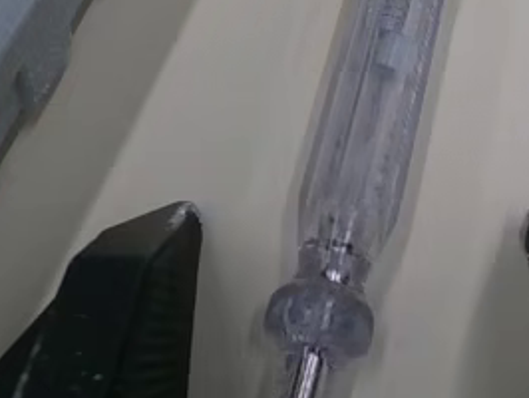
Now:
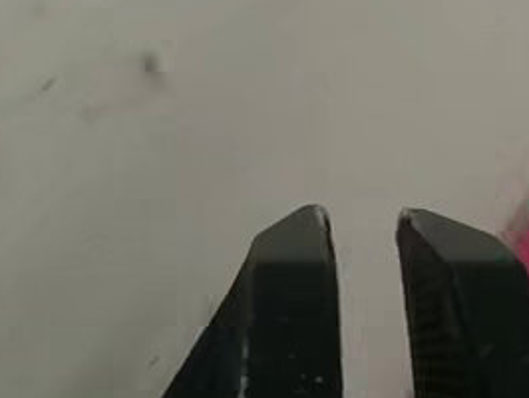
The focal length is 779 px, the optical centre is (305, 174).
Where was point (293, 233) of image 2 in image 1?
on the gripper
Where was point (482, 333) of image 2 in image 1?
on the gripper
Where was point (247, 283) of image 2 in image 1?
on the gripper
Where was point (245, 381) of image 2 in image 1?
on the gripper
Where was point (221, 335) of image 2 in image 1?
on the gripper
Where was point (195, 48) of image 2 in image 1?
out of view
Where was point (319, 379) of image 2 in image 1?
on the gripper
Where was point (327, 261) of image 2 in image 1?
on the gripper
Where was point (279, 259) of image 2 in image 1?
on the gripper
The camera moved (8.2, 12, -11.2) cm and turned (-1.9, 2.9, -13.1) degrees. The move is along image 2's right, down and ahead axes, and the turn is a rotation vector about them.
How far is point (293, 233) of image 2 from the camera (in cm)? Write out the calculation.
Match in image 1: it moves with the camera, so can't triangulate
Estimated depth ≈ 8.8 cm
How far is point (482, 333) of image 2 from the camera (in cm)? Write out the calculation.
Match in image 1: it moves with the camera, so can't triangulate
Estimated depth ≈ 6.8 cm
